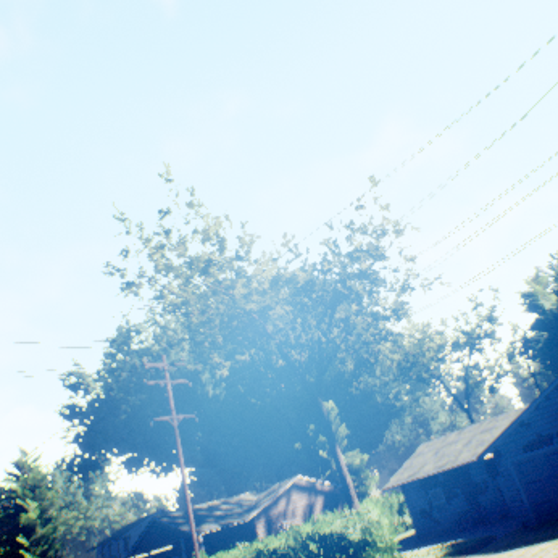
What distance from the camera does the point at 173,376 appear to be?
7029cm

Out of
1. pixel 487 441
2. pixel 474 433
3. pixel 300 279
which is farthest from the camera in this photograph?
pixel 300 279

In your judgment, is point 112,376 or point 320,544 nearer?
point 320,544

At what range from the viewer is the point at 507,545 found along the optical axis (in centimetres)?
2020

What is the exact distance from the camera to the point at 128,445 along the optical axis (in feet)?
228

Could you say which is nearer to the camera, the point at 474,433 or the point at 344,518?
the point at 344,518

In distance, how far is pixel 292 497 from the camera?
1735 inches

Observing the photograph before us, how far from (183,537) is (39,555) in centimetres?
2587

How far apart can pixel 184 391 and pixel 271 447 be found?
14.0 m

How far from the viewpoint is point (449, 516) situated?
31.5 meters

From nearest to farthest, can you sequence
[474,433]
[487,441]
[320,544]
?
[320,544]
[487,441]
[474,433]

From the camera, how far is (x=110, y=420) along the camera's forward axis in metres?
76.7

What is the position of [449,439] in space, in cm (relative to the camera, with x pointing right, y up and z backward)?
(1231, -1153, -3600)

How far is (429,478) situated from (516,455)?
10027mm

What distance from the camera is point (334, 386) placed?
69626 millimetres

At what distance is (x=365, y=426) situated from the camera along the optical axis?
236 feet

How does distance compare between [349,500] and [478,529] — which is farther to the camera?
[349,500]

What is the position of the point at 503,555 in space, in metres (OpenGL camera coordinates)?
(8.39, -10.26, -18.48)

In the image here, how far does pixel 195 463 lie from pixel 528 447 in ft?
196

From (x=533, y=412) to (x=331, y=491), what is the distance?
90.9 ft

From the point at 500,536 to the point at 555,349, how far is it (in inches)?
1591

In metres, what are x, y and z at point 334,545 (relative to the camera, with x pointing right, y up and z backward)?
(2.20, -10.10, -19.41)

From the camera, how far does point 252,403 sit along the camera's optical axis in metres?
62.2
